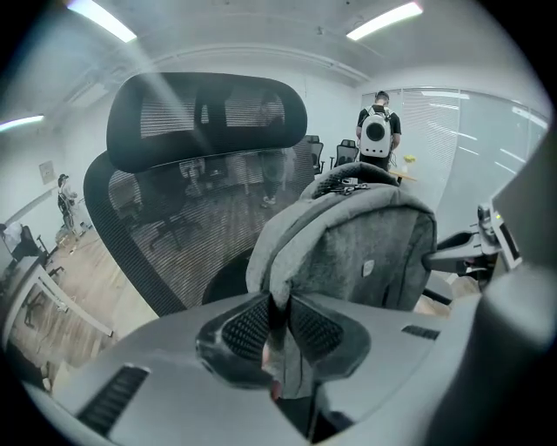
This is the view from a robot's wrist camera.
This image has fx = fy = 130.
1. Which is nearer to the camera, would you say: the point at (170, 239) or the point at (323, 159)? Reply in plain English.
Looks like the point at (170, 239).
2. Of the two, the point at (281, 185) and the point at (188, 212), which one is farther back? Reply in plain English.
It would be the point at (281, 185).
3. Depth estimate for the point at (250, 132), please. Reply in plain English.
About 225 mm.
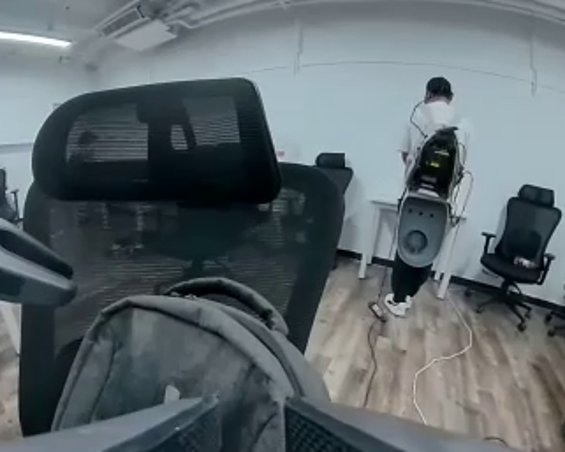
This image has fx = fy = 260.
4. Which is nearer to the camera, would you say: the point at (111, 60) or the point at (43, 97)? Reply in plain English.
Looks like the point at (43, 97).
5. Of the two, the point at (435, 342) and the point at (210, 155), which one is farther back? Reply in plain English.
It would be the point at (435, 342).
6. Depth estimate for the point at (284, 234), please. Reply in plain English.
About 358 mm.
